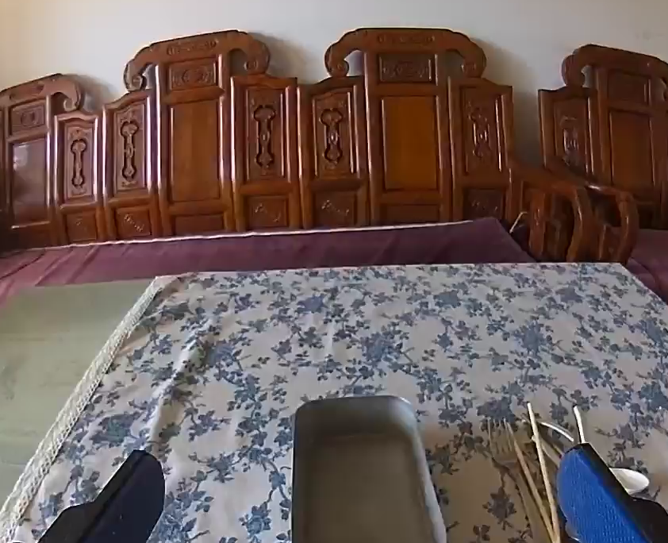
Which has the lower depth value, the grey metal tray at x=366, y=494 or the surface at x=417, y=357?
the grey metal tray at x=366, y=494
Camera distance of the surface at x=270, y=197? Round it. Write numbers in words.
one hundred fifty-eight centimetres
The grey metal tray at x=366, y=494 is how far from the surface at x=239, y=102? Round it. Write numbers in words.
one hundred thirty-nine centimetres
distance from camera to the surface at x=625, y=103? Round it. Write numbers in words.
one hundred forty-four centimetres
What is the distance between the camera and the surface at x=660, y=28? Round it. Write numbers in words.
one hundred thirty-seven centimetres
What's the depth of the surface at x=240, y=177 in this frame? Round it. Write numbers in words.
one hundred fifty-seven centimetres
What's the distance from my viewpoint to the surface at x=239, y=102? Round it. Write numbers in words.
one hundred fifty-four centimetres
